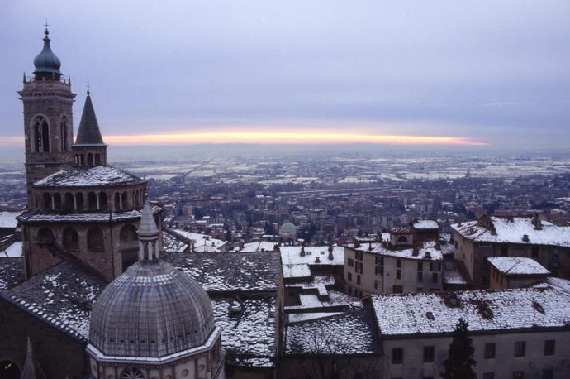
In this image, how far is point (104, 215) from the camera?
24709mm

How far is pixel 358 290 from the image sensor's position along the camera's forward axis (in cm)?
4595

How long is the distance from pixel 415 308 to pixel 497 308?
4.72 meters

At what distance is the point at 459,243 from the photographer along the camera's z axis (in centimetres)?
4357

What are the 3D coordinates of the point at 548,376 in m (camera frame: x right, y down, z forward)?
(14.96, 10.56, 25.92)

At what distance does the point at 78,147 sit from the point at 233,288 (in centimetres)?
1244

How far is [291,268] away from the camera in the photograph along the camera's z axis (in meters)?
46.7

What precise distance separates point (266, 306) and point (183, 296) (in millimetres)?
8114

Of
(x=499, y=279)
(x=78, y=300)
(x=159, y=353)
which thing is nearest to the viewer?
(x=159, y=353)

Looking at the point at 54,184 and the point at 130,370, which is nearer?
the point at 130,370

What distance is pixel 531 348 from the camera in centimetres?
2566

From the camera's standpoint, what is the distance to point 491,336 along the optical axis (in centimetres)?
2548

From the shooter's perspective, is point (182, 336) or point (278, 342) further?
point (278, 342)

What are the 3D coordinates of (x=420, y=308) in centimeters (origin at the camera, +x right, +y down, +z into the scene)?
(799, 701, 2709)

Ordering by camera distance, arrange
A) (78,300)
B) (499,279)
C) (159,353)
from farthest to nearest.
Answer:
(499,279)
(78,300)
(159,353)

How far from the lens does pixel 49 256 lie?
24659mm

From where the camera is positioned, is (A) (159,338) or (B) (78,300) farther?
(B) (78,300)

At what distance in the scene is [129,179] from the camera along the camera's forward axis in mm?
26580

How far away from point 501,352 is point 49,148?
4456cm

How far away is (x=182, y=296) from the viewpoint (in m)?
16.8

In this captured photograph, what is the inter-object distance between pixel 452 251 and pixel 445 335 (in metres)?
24.0

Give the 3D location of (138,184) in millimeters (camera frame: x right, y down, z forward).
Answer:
(-8522, -262, 26672)

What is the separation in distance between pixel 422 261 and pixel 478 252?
4677mm
